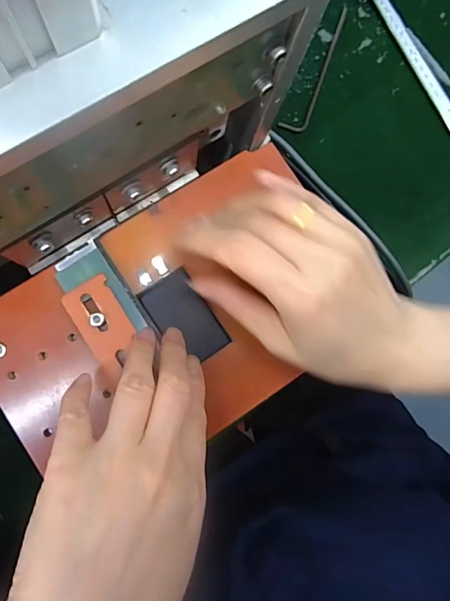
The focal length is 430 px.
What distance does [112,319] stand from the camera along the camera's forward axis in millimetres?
248

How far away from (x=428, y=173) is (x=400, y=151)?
0.034 meters

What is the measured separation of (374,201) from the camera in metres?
0.409

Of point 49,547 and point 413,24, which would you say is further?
point 413,24

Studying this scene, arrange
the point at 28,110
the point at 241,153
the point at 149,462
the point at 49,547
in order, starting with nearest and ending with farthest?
the point at 28,110 < the point at 49,547 < the point at 149,462 < the point at 241,153

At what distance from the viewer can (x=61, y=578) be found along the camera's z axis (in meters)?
0.146

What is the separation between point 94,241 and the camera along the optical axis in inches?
9.93

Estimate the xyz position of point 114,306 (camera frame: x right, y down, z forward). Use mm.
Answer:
(-65, 3, 249)

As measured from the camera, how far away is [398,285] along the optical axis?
390 mm

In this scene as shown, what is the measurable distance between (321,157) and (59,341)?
0.965 feet

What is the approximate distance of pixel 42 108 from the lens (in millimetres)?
131

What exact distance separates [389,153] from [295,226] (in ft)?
0.857

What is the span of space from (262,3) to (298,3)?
0.015 m

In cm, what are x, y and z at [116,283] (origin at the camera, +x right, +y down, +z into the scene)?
(-6.5, -1.0, 25.2)

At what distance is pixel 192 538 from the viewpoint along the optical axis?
18.2 centimetres

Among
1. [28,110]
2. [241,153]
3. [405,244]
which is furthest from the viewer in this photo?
[405,244]

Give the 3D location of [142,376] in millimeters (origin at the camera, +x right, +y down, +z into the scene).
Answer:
(-41, 37, 212)

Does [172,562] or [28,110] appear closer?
[28,110]

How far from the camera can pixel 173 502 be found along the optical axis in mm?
178

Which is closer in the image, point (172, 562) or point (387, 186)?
point (172, 562)

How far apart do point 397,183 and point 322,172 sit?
7.4 cm

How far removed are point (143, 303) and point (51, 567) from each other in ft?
0.465

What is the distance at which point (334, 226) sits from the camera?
21.5 centimetres
